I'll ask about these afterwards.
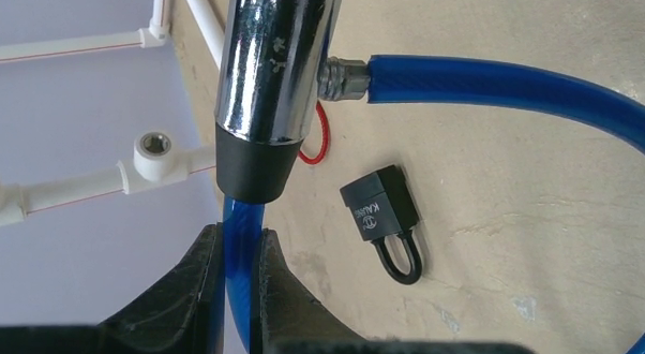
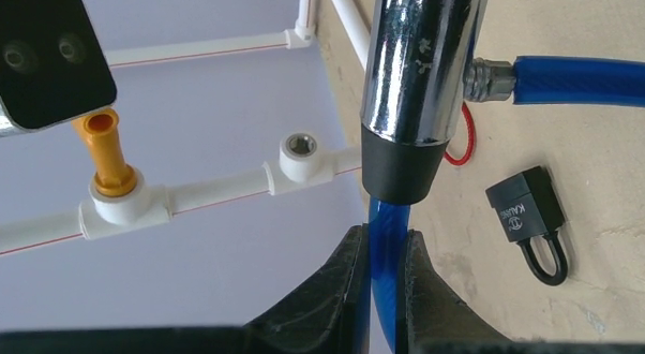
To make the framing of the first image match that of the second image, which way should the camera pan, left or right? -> left
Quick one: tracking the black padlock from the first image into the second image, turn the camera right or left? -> right
